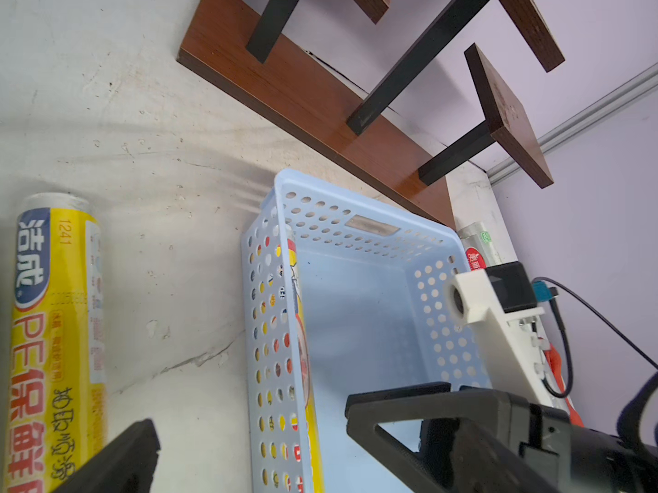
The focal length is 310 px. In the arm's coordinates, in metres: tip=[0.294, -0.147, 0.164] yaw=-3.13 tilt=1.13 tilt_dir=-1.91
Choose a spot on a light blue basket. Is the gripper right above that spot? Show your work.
Light blue basket: at (376, 270)
Spot straight below the gripper: (176, 454)
Error right in the image ≈ 0.198 m
Error up in the image ≈ 0.188 m
Image right, in the arm's axes = (cos(yaw), sin(yaw)) = (cos(-3.13), sin(-3.13)) = (-1.000, -0.012)
Image up, in the arm's axes = (-sin(yaw), cos(yaw)) = (0.012, -1.000)
Move = error right · image right + error up · image up = 0.198 · (-1.000, -0.012) + 0.188 · (0.012, -1.000) = (-0.196, -0.190) m
New position = tip + move = (0.294, -0.147) + (-0.196, -0.190) = (0.098, -0.337) m
Distance to move = √((-0.196)² + (-0.190)²) = 0.273 m
Lined up (within 0.02 m)? 0.273 ≥ 0.02, so no
